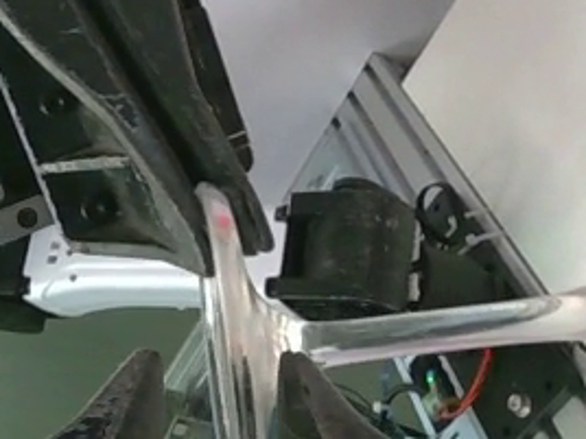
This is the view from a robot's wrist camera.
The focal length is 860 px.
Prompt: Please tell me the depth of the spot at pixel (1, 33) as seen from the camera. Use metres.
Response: Roughly 0.216 metres from the viewpoint.

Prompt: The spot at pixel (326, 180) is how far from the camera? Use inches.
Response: Depth: 31.9 inches.

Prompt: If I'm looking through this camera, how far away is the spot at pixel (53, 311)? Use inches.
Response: It's roughly 22.6 inches from the lens.

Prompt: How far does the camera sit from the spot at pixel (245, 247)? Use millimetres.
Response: The camera is 178 millimetres from the spot at pixel (245, 247).

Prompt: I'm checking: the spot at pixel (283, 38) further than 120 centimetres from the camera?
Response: no

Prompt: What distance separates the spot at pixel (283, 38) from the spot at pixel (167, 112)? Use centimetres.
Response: It comes to 59.8 centimetres.

